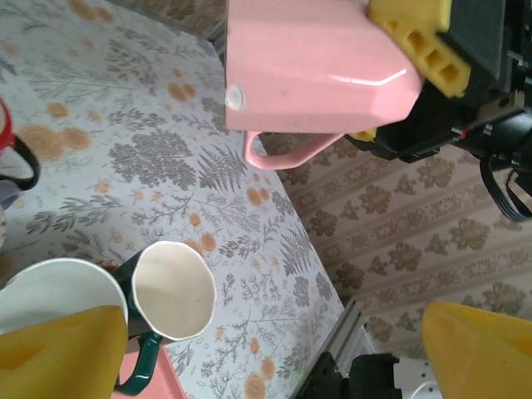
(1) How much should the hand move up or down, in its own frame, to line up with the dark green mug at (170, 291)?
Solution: 13.8 cm down
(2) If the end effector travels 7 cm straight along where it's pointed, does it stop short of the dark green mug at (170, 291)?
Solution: Yes
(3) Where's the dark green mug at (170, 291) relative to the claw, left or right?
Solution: left
